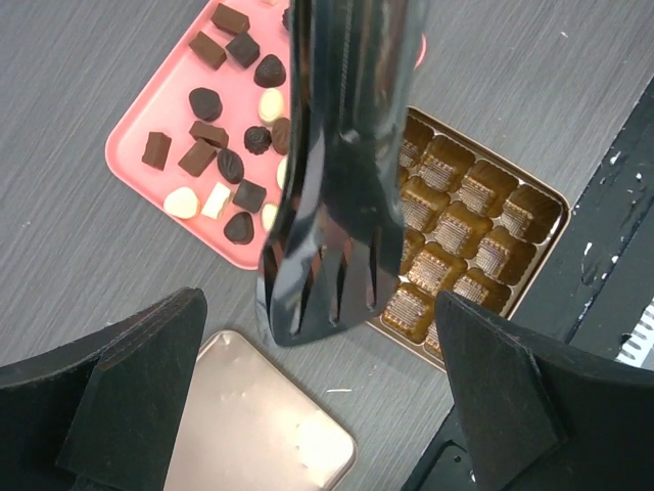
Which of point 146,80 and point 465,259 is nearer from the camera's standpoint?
point 465,259

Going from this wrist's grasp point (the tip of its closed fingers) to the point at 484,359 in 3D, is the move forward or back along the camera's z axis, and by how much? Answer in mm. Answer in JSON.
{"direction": "back", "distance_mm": 46}

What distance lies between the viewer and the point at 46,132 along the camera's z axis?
1.419 feet

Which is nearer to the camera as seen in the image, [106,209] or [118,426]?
[118,426]

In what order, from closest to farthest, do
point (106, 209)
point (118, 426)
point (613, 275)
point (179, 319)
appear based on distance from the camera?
point (118, 426), point (179, 319), point (613, 275), point (106, 209)

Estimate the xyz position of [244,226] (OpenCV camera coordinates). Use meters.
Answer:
(-0.082, -0.021, 0.395)

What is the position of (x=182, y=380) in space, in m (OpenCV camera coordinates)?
(-0.046, 0.042, 0.125)

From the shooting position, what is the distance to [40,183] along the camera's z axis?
1.405 ft

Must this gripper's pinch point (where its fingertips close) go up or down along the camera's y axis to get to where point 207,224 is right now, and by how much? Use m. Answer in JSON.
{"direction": "up", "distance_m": 0.042}

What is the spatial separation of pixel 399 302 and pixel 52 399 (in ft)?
1.143

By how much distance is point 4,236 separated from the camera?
0.426 metres

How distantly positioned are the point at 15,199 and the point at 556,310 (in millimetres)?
572

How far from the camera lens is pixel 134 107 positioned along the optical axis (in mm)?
416

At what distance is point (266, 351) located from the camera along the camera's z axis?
401 mm

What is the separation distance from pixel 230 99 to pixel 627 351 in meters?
0.467

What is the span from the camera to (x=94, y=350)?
86mm

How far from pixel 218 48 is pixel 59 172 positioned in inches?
8.50

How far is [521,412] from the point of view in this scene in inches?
3.34

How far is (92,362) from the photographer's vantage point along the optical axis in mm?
79

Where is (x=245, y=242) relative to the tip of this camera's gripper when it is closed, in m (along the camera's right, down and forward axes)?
(-0.078, -0.023, 0.251)

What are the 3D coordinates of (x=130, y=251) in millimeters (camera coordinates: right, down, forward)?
(-206, 4, 417)

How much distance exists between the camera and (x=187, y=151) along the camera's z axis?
402 millimetres

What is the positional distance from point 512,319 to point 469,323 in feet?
1.025

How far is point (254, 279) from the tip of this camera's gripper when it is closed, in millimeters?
268

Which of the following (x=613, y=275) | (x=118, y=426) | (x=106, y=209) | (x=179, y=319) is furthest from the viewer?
(x=106, y=209)

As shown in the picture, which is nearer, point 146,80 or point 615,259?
point 615,259

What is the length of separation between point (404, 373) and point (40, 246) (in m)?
0.402
